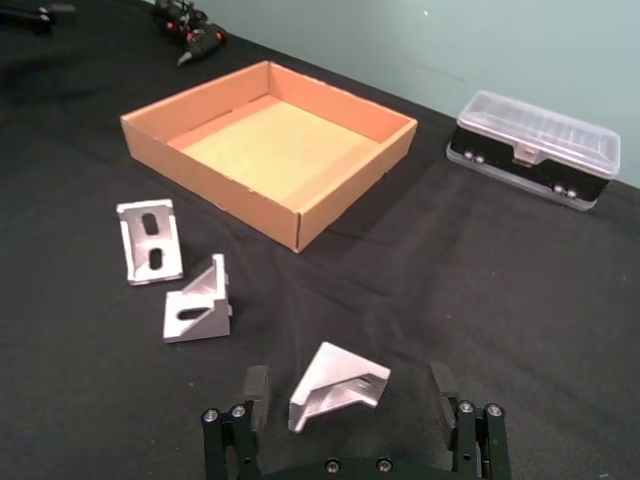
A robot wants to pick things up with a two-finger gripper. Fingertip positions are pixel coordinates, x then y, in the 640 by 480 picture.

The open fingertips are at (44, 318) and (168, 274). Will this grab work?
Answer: No

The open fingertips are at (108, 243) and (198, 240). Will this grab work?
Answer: Yes

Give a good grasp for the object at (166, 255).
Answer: [[109, 259], [195, 246]]

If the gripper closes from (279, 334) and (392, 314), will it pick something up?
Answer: No

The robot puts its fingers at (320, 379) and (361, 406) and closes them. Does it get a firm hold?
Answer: No

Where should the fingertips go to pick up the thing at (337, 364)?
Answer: [[259, 420], [399, 384]]

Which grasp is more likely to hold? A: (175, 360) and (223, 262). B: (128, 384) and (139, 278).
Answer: A

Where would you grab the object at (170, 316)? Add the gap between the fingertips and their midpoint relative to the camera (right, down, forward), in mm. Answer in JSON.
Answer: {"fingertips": [[184, 270], [234, 349]], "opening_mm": 71, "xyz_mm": [-71, 42, 250]}

